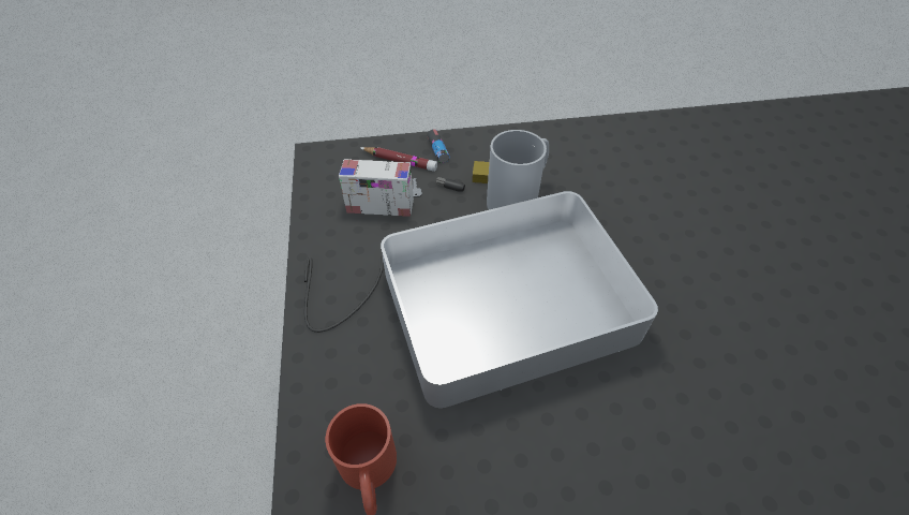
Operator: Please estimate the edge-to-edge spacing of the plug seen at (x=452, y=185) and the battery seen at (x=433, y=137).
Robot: 4.4cm.
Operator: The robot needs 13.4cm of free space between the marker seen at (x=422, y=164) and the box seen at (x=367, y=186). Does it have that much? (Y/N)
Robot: N.
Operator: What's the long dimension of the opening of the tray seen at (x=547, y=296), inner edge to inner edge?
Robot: 29.2cm.
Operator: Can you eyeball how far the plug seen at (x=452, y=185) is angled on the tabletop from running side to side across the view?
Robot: 22 deg.
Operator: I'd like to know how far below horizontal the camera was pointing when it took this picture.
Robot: 51 deg.
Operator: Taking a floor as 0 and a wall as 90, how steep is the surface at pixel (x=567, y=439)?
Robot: 0 deg.
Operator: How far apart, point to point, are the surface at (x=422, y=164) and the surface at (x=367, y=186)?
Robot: 13.9cm.
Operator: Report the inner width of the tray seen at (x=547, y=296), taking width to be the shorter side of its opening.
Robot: 22.5cm.
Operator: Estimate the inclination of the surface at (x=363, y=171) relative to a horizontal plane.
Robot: 1 deg.
